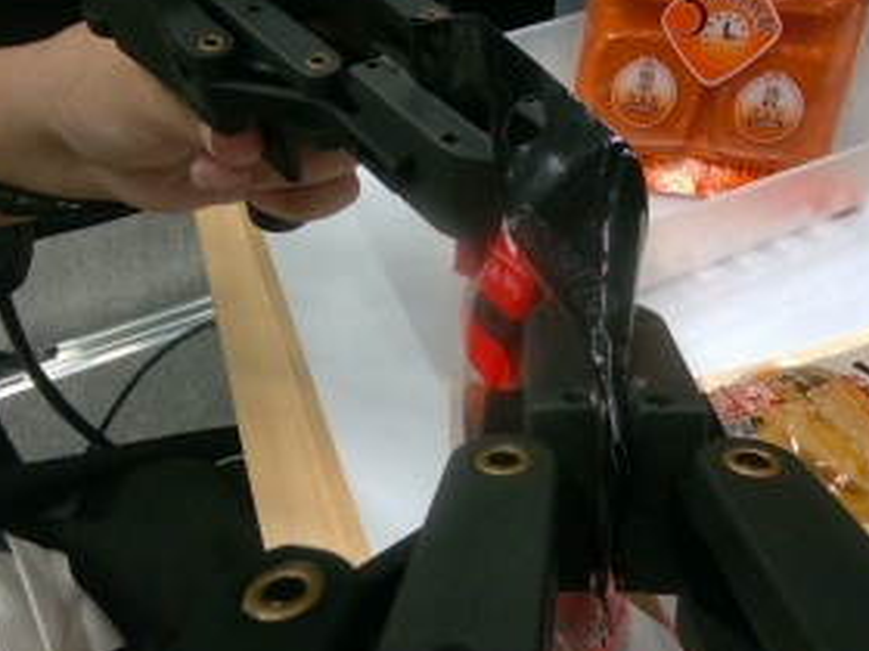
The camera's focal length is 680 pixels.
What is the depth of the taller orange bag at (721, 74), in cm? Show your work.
True size ≈ 14.4 cm
Edge pixels: (578, 74), (848, 74)
Size in the image = 848 - 578 = 270 px
Depth = focal length * true size / size in the image = 680 * 14.4 / 270 = 36.3 cm
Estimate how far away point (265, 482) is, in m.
0.30
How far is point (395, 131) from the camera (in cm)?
14.2
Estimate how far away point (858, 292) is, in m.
0.33
